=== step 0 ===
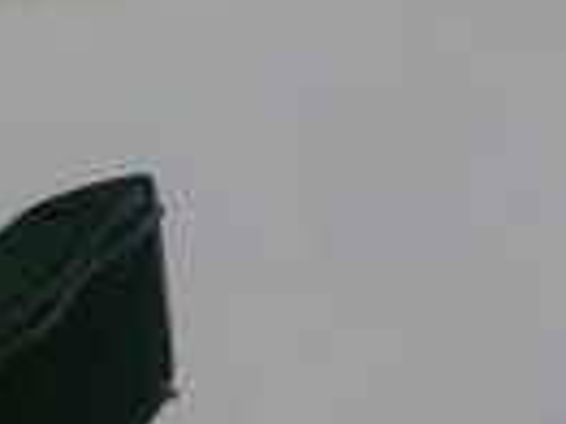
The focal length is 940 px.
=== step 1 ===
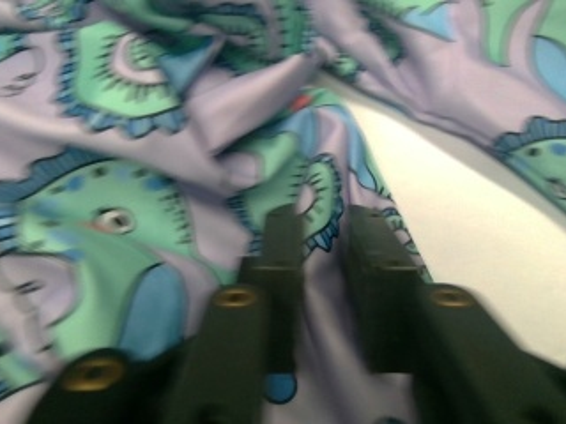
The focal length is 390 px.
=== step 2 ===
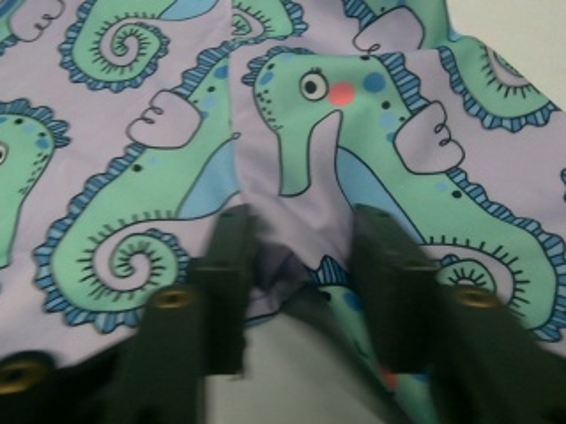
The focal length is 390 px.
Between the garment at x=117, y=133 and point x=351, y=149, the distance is 3 inches.
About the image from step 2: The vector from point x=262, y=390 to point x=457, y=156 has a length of 3 inches.
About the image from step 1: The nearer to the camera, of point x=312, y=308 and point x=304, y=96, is point x=312, y=308.
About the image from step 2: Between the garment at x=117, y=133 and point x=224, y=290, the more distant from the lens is the garment at x=117, y=133.
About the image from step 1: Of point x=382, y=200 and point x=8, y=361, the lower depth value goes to point x=8, y=361.
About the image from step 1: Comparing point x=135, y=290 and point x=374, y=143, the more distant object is point x=374, y=143.
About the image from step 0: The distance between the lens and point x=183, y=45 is 15 inches.
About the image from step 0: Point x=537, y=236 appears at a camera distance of 10 inches.
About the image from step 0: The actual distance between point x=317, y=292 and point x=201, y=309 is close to 1 inch.
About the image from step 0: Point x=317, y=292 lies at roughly 10 inches from the camera.
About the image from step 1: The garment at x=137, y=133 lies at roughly 4 inches from the camera.
